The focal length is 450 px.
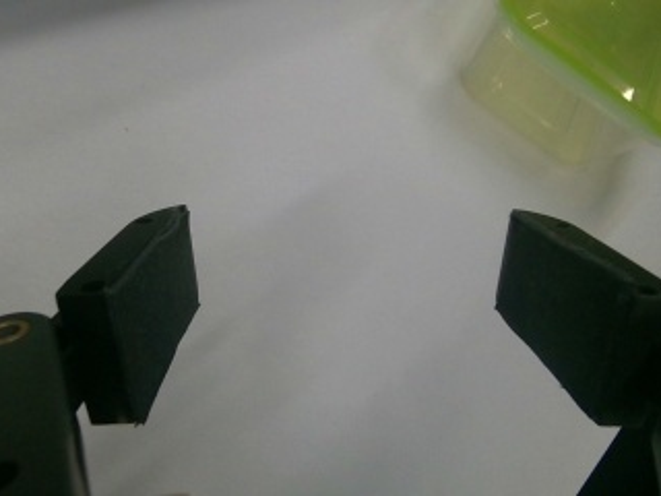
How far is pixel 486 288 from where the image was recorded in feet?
0.634

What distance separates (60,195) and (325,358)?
0.106 m

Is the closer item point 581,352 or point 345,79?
point 581,352

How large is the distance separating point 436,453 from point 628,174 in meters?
0.202

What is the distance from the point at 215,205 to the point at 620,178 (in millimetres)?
224

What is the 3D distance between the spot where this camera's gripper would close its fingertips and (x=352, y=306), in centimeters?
6.7

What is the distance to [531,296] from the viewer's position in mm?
97

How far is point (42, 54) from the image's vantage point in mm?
166

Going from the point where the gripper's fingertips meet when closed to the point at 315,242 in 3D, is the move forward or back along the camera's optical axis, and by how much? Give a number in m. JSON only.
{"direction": "forward", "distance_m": 0.066}

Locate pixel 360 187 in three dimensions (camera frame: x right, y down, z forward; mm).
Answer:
(13, -26, 192)

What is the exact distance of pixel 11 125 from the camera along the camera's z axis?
0.497 ft

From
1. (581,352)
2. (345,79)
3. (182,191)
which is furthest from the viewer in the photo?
(345,79)

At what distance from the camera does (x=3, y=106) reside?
15.3 centimetres

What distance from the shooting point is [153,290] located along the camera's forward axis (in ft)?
0.278

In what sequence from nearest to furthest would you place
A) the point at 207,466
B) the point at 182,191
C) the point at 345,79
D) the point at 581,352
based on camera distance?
the point at 581,352, the point at 207,466, the point at 182,191, the point at 345,79

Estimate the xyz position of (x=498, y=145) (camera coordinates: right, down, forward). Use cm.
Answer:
(8.6, -5.2, 23.1)

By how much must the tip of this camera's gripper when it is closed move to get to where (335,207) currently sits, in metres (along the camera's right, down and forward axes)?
(0.000, -0.012, 0.075)

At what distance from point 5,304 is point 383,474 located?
0.130 m

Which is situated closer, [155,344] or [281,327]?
[155,344]

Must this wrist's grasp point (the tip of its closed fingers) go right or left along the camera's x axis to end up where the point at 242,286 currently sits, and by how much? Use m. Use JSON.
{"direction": "left", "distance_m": 0.033}

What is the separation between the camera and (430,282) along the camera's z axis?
7.27 inches

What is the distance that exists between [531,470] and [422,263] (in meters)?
0.086

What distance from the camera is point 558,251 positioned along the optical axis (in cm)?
8.9

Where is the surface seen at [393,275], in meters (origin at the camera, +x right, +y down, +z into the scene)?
(0.025, 0.011, 0.180)

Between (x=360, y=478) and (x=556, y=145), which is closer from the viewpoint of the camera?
(x=360, y=478)

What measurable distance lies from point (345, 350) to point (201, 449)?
58mm

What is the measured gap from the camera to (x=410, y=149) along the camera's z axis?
210 millimetres
